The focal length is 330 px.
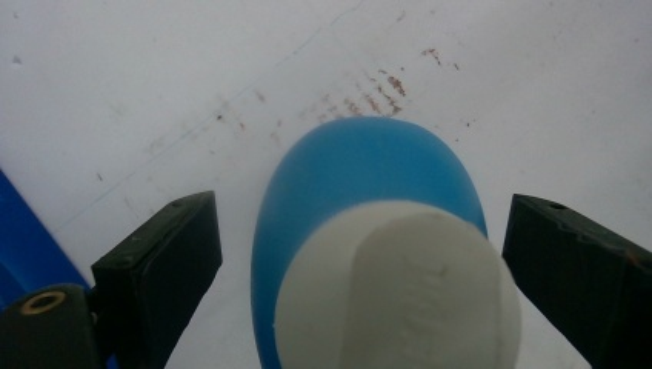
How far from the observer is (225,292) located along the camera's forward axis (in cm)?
23.1

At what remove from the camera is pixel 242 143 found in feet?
0.759

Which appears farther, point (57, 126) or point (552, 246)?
point (57, 126)

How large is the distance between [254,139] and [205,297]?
0.115m

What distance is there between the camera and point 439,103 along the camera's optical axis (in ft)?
0.760

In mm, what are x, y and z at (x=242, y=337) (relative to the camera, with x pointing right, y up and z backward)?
(-58, -106, -230)

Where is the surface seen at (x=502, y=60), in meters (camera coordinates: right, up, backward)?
(0.123, 0.087, -0.232)

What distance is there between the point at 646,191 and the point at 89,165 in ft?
1.276

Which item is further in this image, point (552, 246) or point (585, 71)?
point (585, 71)

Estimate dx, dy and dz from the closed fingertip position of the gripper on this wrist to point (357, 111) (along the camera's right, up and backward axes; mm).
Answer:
(12, 58, -118)

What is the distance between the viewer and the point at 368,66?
0.761 feet

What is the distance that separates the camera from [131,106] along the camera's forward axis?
232mm

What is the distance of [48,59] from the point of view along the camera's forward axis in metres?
0.233

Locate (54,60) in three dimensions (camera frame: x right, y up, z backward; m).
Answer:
(-0.191, 0.088, -0.233)

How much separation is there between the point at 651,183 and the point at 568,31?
0.121m

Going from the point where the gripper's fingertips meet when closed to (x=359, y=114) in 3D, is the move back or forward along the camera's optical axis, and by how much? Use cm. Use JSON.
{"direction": "forward", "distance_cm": 11.8}

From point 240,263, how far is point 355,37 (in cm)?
17.6

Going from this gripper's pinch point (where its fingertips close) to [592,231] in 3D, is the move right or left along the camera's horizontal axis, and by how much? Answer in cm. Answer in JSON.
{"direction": "right", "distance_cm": 4.9}

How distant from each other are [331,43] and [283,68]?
0.037 meters

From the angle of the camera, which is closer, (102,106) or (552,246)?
(552,246)

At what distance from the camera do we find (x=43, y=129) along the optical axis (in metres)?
0.232

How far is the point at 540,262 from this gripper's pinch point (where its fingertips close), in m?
0.055

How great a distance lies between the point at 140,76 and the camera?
0.762 ft

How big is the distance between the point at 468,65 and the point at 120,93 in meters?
0.244

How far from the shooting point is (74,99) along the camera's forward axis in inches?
9.15
